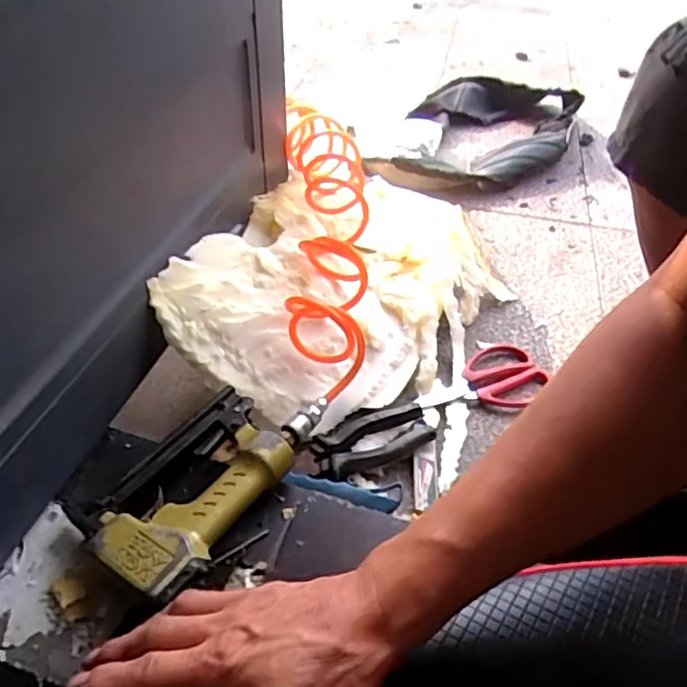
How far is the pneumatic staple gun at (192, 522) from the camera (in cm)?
51.2
